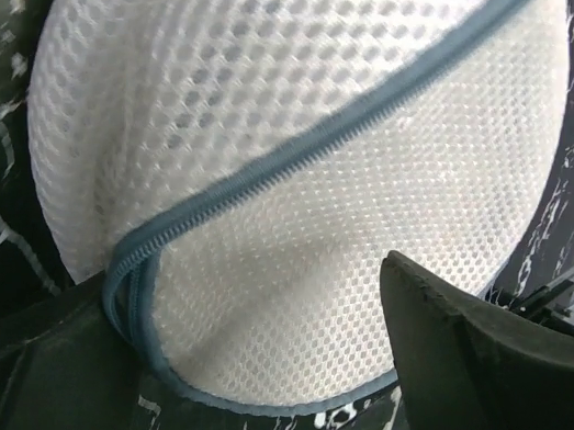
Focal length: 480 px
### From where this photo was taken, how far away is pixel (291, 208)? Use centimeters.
Roughly 13.3 centimeters.

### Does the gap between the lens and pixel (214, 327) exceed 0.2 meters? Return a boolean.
False

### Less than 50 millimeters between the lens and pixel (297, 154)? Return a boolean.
False

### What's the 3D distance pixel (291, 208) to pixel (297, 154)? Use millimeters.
Roughly 40 millimeters.

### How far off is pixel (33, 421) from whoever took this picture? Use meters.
Roughly 0.074 meters.

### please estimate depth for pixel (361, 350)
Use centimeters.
Roughly 17.0 centimeters.

